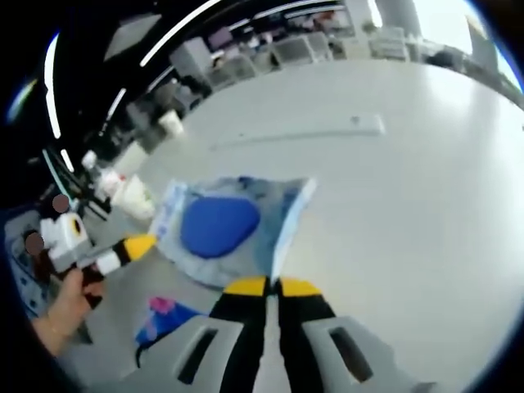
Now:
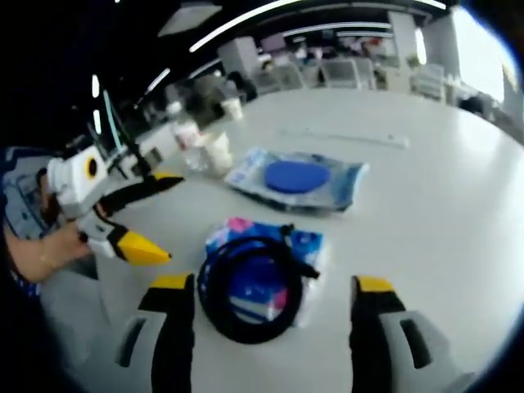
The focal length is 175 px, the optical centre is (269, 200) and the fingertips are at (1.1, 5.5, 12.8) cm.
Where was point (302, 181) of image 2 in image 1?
[222, 233]
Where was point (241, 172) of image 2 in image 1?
[162, 224]
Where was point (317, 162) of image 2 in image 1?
[243, 192]
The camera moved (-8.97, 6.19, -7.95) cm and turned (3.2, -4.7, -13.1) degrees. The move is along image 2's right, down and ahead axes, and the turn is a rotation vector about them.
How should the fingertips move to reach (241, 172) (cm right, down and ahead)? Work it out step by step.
Match in image 1: (162, 224)
Lens distortion: too large to triangulate
Depth ≈ 30.3 cm
Right of the camera ≈ -5.0 cm
Down from the camera ≈ -5.0 cm
Offset = (right, down, depth) − fingertips = (-5.0, -5.0, 30.3) − (1.1, 5.5, 12.8) = (-6.1, -10.5, 17.5) cm
If I closed now, would that point be between the fingertips? no
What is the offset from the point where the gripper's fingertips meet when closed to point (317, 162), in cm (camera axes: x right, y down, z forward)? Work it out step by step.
Match in image 1: (243, 192)
Lens distortion: small
Corrected for the turn = (243, 192) rotated by (-3.2, 4.7, 13.1) degrees = (259, 198)
Disparity in x = 259 − 317 = -58 px
Pixels from centre = 259 − 269 = -10 px
Depth = (focal length × move right − pixels from centre × move ahead) / disparity = (175 × (-8.97) − (-10) × (-7.95)) / (-58) = (-1569.75 − 79.5) / (-58) = -1649.25 / (-58) = 28.4 cm
Right of the camera ≈ 8.1 cm
Down from the camera ≈ -6.5 cm
Offset = (right, down, depth) − fingertips = (8.1, -6.5, 28.4) − (1.1, 5.5, 12.8) = (7.0, -12.0, 15.6) cm
If I closed now, would that point be between the fingertips? no
